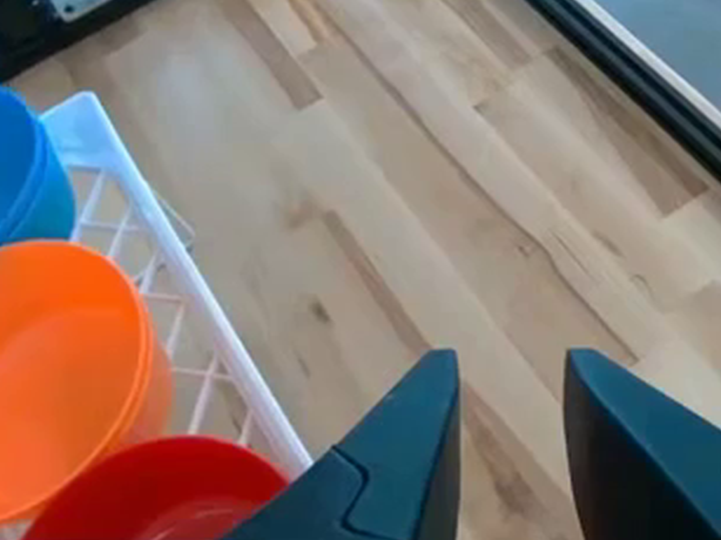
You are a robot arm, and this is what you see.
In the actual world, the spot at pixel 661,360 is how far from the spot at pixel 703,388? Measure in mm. Looks like 30 mm.
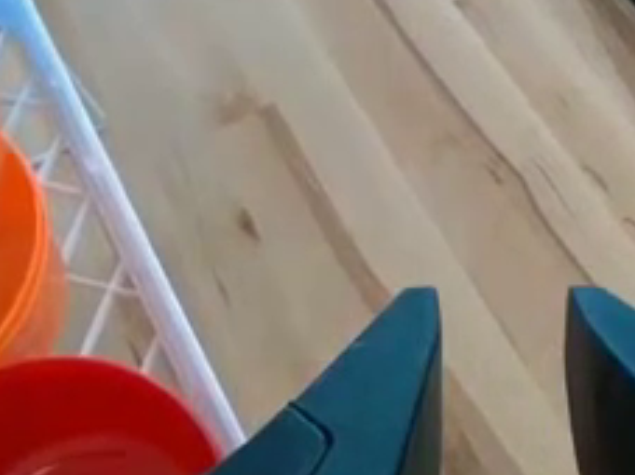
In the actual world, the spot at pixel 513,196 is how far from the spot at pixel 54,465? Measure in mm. Looks like 288 mm.
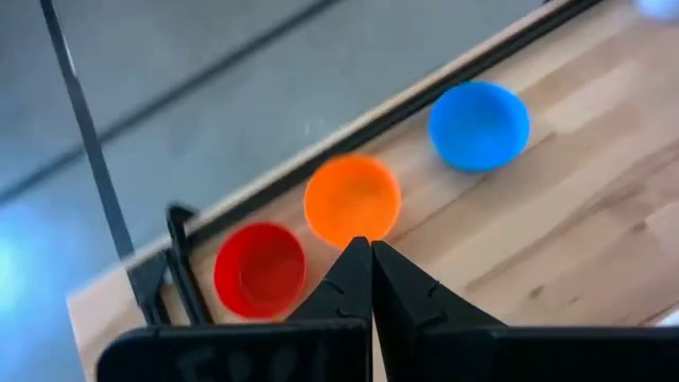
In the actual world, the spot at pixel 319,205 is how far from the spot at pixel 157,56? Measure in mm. Looks like 1763 mm.
